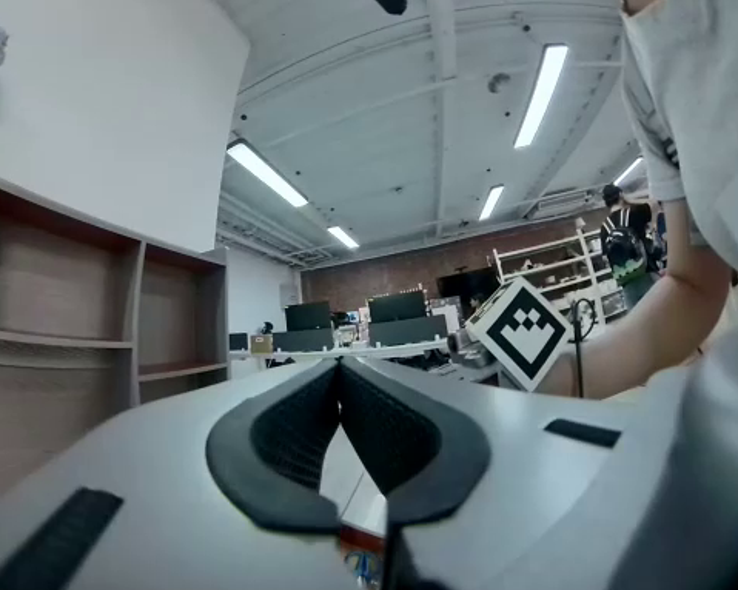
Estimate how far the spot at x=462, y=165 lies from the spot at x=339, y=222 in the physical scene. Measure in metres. They're about 2.342 m apart.
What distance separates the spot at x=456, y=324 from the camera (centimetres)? About 240.6 cm.
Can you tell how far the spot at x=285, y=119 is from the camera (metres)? 1.689 m from the camera.
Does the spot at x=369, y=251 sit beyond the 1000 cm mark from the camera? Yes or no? No
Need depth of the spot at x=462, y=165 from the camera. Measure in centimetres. 291.6 cm from the camera.
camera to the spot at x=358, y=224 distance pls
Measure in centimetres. It's about 432.2 cm away.
